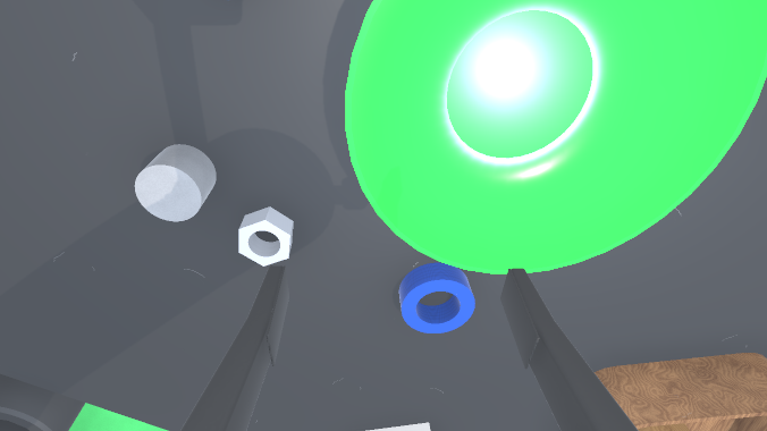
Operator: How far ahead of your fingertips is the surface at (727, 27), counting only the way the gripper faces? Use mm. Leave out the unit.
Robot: 106
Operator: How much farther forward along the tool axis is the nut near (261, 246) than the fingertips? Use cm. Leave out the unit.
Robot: 11.8
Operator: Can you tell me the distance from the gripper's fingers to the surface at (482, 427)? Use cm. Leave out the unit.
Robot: 34.9
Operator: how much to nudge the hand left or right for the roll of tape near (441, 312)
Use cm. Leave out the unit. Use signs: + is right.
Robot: 4.8
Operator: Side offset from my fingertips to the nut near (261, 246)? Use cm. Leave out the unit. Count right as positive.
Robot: -8.1
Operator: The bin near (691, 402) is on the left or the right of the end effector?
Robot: right
